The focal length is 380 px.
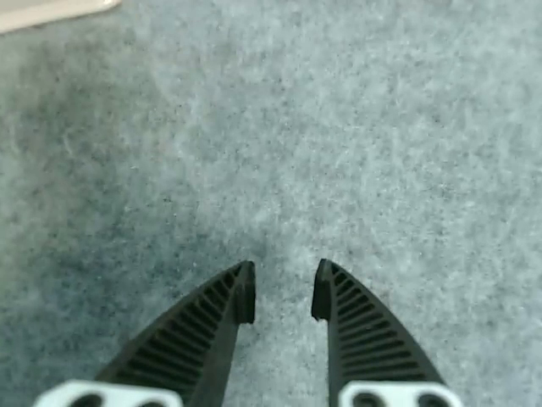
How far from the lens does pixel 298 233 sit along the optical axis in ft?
0.505

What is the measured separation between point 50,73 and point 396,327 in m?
0.175

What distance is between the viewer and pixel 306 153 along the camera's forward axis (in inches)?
6.41

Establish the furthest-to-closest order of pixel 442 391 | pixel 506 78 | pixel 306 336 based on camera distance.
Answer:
1. pixel 506 78
2. pixel 306 336
3. pixel 442 391

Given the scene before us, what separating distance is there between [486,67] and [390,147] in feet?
0.211

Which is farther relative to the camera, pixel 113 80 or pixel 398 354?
pixel 113 80

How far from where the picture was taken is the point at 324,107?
169 mm

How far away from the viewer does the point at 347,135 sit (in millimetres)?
166

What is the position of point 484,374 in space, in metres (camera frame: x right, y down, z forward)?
(0.077, 0.064, 0.143)

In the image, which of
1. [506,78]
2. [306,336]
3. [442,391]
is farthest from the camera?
[506,78]

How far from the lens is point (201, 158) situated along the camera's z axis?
161 mm

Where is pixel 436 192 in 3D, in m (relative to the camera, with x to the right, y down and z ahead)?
(0.066, -0.005, 0.161)

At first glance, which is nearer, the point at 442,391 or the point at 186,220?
the point at 442,391

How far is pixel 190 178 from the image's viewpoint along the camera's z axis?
15.9 centimetres

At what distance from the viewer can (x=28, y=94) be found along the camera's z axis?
16.7 cm

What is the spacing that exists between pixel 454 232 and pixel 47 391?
0.166 metres

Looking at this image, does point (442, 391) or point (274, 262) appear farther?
point (274, 262)

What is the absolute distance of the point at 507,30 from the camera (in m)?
0.186

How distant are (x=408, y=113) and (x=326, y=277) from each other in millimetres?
94

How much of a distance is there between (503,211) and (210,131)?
12.7 cm

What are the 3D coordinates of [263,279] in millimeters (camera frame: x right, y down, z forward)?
(-6, 29, 148)

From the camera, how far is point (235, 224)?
15.4cm

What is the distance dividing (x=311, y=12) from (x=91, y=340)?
17.3 centimetres
